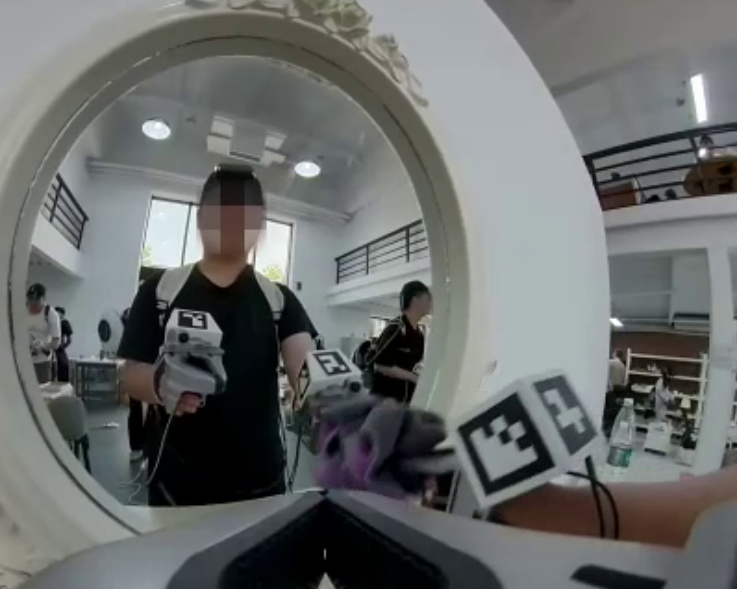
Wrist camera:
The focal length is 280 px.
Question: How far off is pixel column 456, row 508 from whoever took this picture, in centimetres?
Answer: 16.3 centimetres

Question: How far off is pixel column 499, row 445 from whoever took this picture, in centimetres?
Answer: 15.8 centimetres

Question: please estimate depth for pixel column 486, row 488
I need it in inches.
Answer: 5.9 inches

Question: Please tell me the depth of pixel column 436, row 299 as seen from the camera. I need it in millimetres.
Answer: 391 millimetres

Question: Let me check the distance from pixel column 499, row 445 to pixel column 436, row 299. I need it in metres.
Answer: 0.249 metres

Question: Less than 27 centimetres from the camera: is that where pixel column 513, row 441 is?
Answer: yes

